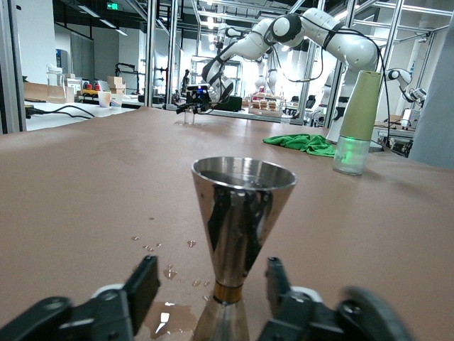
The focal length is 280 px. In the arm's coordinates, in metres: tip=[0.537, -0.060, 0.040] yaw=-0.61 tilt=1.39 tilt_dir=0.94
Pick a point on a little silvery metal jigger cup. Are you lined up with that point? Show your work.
Little silvery metal jigger cup: pixel (243, 192)
Where the gripper would land, going straight down: (211, 277)
Error right in the picture ≈ 0.010 m
Error up in the picture ≈ -0.042 m, after correcting for the viewing angle (in raw pixels, the point is above the landing spot)
Picture right, in the arm's axes = (cos(yaw), sin(yaw)) = (cos(-0.61), sin(-0.61)) = (0.820, -0.573)
Picture up, in the arm's axes = (-sin(yaw), cos(yaw)) = (0.573, 0.820)
Move = error right × picture right + error up × picture up = 0.010 × (0.820, -0.573) + (-0.042) × (0.573, 0.820) = (-0.016, -0.040) m
New position = tip + move = (0.537, -0.060) + (-0.016, -0.040) = (0.521, -0.100) m
Distance to move = √((-0.016)² + (-0.040)²) = 0.043 m
Lined up (within 0.02 m)? 0.043 ≥ 0.02, so no
